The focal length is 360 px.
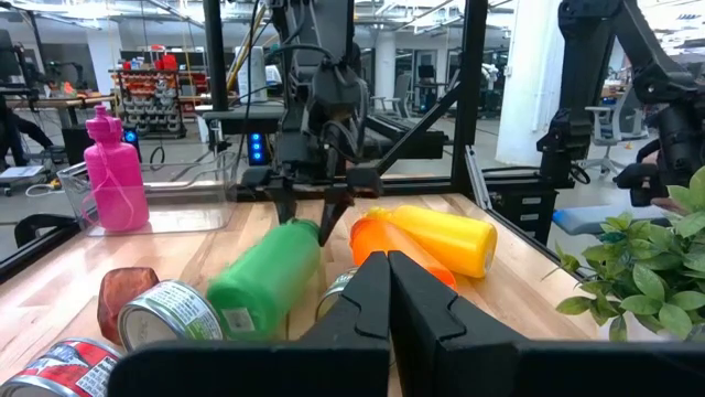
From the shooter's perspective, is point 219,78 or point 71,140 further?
point 71,140

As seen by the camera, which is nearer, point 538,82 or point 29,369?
point 29,369

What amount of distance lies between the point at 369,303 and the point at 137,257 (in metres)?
0.549

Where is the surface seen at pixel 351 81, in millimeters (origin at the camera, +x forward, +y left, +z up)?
(445, 5, 151)

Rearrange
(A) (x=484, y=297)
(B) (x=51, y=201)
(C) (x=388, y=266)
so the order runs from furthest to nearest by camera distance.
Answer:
(B) (x=51, y=201), (A) (x=484, y=297), (C) (x=388, y=266)

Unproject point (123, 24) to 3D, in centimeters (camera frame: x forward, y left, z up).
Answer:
(391.4, 257.1, 196.4)

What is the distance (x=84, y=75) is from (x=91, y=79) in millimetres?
81

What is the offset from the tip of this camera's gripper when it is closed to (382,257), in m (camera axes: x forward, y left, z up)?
(-0.010, 0.003, 0.004)

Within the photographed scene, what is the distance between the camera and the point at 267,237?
399 mm

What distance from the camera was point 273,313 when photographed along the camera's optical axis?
31.0cm

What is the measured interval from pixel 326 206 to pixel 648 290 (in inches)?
13.04

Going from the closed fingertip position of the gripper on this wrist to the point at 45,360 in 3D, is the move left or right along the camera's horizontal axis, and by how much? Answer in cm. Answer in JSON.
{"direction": "left", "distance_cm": 19.7}

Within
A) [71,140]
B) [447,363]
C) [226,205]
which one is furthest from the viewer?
[71,140]

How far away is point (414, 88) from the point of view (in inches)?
161.55

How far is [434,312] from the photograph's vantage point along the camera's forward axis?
0.223 ft

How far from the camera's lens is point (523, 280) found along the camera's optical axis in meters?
0.455

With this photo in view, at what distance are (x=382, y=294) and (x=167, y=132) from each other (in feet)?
15.128

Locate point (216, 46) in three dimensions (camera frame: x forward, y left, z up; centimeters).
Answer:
(84.8, 33.3, 37.1)

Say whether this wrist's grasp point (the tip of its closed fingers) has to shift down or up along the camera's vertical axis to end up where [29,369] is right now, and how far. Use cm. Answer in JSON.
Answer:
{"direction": "down", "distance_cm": 7.9}

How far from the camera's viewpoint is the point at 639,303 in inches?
10.80

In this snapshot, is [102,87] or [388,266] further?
[102,87]

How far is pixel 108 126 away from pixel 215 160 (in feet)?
0.525

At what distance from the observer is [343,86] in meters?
0.436

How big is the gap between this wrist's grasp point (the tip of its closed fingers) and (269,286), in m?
0.230

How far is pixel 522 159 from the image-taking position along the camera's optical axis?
3.650 meters

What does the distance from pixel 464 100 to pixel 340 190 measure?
0.436 metres

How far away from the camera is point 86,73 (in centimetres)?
398.7
